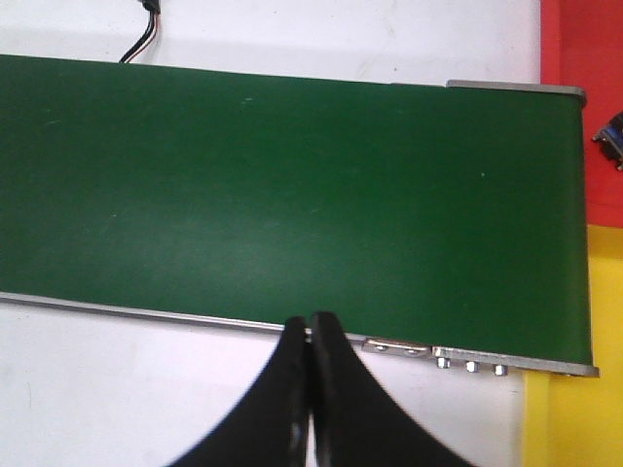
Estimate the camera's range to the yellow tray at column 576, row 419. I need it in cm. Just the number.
28.7

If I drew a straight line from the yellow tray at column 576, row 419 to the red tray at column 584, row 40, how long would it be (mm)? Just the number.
273

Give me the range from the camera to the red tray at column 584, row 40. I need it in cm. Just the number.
36.8

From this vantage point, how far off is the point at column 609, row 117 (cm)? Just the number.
34.8

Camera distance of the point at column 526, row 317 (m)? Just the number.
0.241

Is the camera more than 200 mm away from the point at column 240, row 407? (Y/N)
N

